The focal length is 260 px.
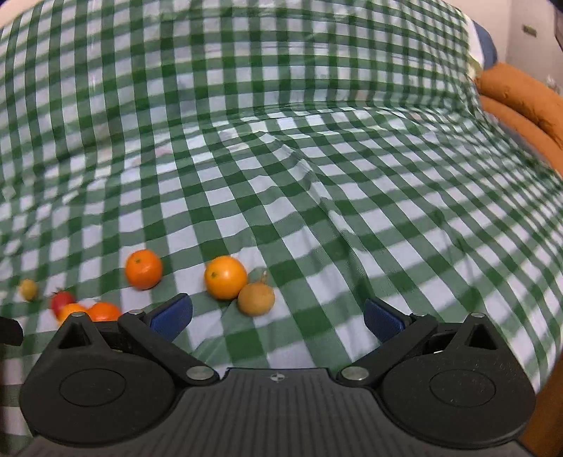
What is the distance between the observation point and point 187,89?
45.3 cm

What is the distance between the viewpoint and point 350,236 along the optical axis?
27.1 centimetres

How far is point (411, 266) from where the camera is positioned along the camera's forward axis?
259 mm

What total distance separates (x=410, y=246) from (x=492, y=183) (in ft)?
1.038

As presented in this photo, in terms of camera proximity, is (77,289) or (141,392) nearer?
(141,392)

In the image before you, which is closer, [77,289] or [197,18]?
[77,289]

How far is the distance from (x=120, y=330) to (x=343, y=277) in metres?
0.205

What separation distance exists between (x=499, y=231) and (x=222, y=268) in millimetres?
394

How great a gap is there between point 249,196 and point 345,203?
0.407 feet

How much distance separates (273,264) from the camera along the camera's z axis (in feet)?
0.862

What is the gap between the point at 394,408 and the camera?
0.139 ft

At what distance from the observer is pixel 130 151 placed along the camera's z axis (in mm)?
440

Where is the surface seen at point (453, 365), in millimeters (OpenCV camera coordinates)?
(46, 34, 51)

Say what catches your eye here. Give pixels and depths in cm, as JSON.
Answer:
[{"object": "brownish fruit", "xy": [256, 299], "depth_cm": 21.5}, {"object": "smaller orange", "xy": [225, 277], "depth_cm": 21.8}]

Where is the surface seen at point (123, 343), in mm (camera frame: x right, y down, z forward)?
(-54, 38, 75)

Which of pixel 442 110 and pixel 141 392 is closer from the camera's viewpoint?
pixel 141 392

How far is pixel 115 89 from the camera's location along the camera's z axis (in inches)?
14.93

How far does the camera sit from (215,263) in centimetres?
22.4
